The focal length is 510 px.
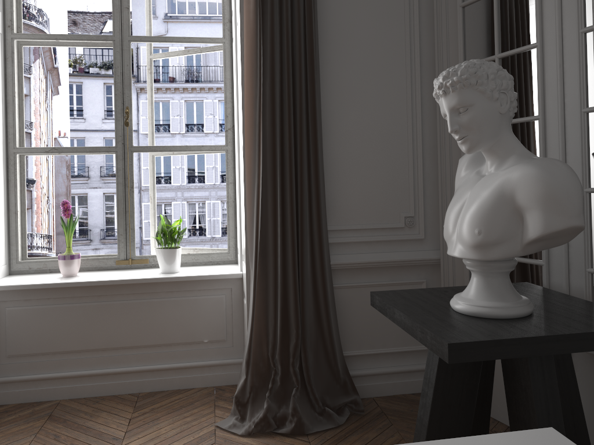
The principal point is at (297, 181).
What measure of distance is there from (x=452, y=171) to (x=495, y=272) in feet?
3.72

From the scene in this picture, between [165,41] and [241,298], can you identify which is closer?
[241,298]

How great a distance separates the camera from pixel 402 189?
2999mm

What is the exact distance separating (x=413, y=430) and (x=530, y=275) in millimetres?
949

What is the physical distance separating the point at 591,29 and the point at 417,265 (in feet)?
5.00

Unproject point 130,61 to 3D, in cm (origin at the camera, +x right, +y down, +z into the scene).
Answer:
(-110, -79, 339)

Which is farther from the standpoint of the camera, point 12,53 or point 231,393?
point 12,53

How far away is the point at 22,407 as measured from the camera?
2.91m

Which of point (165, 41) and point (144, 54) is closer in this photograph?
point (165, 41)

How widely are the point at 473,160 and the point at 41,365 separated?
2.66 meters

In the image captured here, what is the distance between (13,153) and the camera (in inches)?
129

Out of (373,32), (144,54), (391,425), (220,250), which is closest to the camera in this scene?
(391,425)

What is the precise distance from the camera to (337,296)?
9.59 ft

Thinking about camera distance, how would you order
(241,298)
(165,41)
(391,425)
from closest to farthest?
(391,425) → (241,298) → (165,41)

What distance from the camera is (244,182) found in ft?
9.34

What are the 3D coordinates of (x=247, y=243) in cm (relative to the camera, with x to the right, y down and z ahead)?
(-27, 34, 284)

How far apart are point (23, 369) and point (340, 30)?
2691 mm

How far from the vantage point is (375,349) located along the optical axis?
2954 millimetres

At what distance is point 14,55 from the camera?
3278mm

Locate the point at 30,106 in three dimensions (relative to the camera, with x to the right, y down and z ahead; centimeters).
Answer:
(-303, -84, 582)

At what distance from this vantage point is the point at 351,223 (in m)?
2.95

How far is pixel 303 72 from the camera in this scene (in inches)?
110

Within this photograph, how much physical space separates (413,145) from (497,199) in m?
1.32
